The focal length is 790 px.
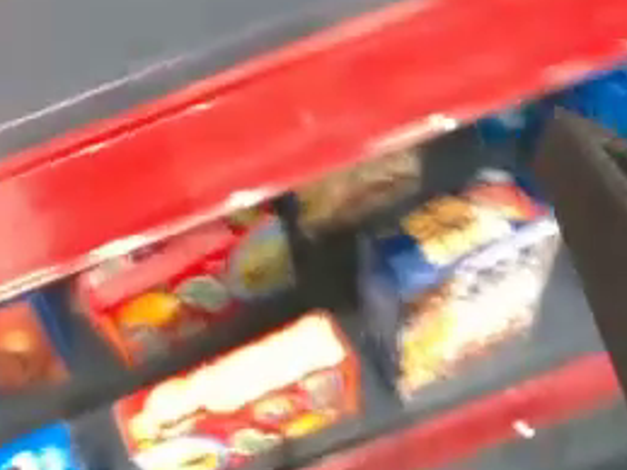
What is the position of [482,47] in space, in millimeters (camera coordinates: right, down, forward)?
(48, -55, 238)

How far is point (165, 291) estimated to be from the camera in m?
0.57

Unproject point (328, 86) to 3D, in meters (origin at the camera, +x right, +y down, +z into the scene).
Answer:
(0.004, -0.043, 0.227)

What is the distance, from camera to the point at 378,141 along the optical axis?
244mm

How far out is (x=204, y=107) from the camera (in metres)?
0.22

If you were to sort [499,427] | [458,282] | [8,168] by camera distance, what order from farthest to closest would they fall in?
[499,427] > [458,282] > [8,168]

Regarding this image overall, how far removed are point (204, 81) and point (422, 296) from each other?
289 mm

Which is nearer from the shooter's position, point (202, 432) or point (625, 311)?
point (625, 311)

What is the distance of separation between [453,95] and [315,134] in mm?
44

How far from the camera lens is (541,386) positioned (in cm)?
60.4

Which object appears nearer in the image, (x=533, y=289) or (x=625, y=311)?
(x=625, y=311)

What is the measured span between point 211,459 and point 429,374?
16.2 centimetres

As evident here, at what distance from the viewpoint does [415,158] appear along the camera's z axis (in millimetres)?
679

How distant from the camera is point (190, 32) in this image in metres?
0.22

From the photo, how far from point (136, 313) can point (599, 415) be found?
1.174ft

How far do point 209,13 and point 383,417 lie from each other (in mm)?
414

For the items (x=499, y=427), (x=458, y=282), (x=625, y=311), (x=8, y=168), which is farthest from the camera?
(x=499, y=427)

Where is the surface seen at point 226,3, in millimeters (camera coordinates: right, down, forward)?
(-25, -68, 226)

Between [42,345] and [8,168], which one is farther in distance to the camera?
[42,345]

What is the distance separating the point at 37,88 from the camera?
213mm

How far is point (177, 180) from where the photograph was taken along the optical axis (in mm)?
226

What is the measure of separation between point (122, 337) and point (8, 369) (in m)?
0.09

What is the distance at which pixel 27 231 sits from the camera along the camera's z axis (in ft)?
0.71
